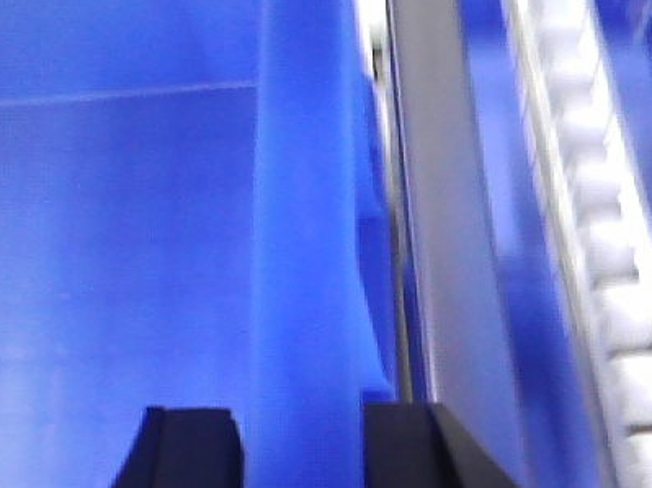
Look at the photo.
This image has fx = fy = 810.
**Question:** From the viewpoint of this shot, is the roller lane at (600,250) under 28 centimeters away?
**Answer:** No

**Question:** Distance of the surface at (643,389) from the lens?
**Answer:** About 34.5 centimeters

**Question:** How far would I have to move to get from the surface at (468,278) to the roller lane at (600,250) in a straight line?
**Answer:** About 10.0 centimeters

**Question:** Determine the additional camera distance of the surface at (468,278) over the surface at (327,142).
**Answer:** About 19.9 centimeters

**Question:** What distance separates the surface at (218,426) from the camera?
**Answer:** About 10.2 centimeters

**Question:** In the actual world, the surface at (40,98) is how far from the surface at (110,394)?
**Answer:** About 13.3 centimeters

